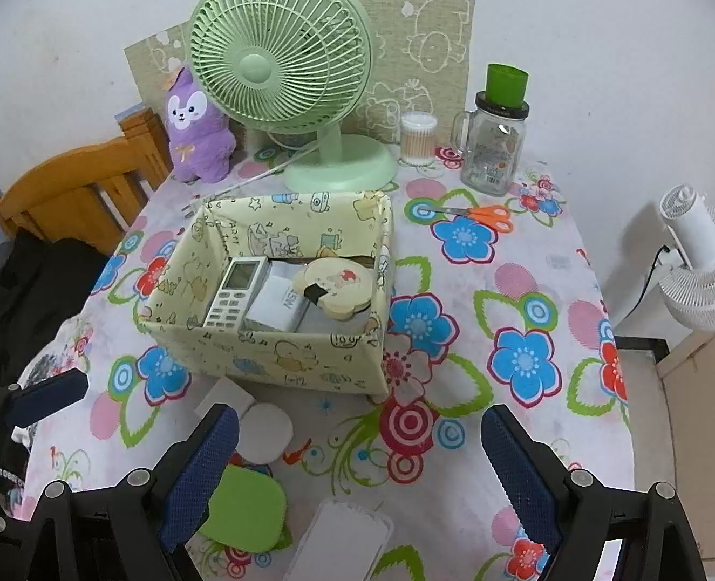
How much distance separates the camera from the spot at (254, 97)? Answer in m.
It's about 0.308 m away.

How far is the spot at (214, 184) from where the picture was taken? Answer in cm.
The spot at (214, 184) sits about 52.2 cm away.

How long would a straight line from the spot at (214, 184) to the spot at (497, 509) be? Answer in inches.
Close to 23.7 in.

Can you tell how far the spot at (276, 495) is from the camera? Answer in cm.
It's 23.0 cm away.

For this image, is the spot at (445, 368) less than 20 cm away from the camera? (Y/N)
N

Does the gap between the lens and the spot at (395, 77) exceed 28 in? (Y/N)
N

